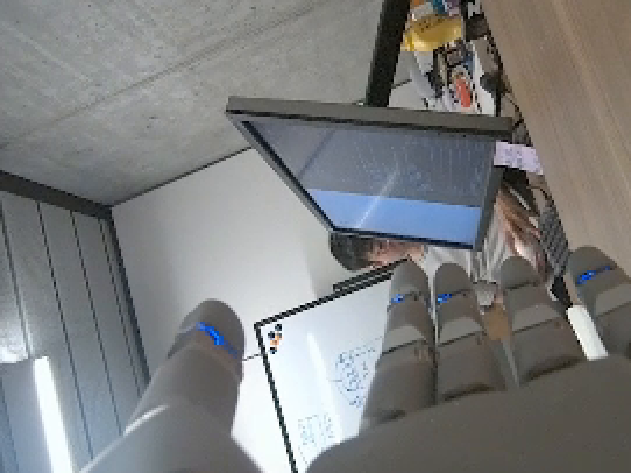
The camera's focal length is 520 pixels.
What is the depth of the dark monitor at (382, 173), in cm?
82.6
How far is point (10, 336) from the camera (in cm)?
180.2
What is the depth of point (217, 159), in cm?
255.6
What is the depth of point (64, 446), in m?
1.702
